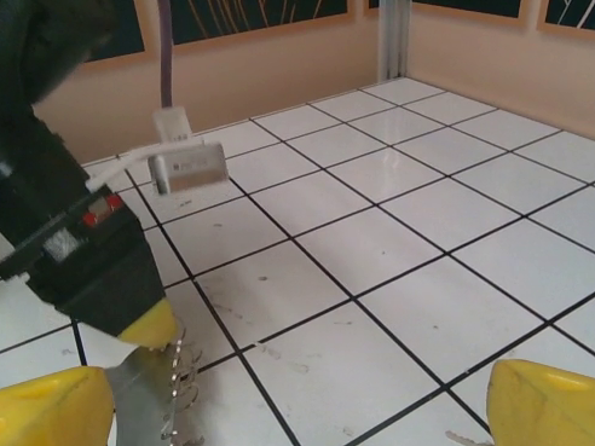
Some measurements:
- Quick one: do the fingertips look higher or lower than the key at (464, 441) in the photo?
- The fingertips are higher in the photo.
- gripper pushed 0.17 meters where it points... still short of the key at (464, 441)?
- no
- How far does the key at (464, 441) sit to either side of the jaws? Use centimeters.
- It's 9.9 centimeters right.
